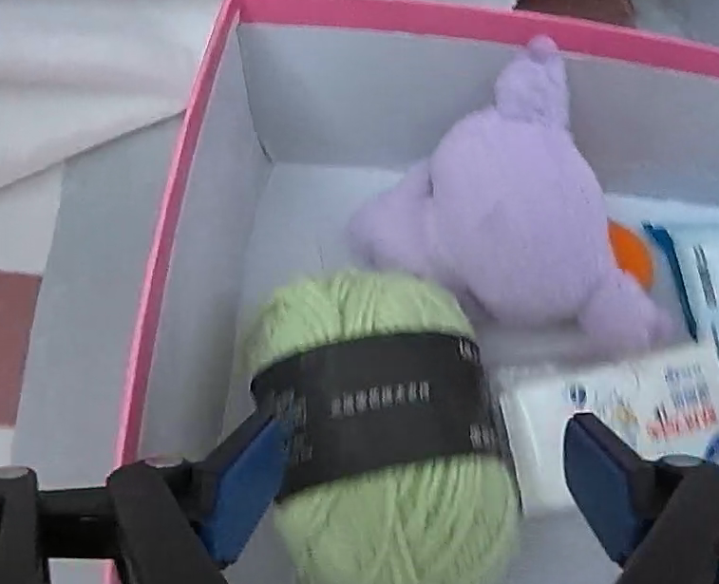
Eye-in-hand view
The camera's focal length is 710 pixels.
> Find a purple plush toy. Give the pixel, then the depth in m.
[505, 209], 0.226 m
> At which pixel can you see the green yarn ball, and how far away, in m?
[391, 437], 0.196 m
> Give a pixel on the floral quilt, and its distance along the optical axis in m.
I don't see the floral quilt anywhere in the frame.
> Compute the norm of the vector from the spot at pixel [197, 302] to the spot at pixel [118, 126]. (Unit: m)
0.120 m
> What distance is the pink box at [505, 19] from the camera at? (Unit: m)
0.210 m
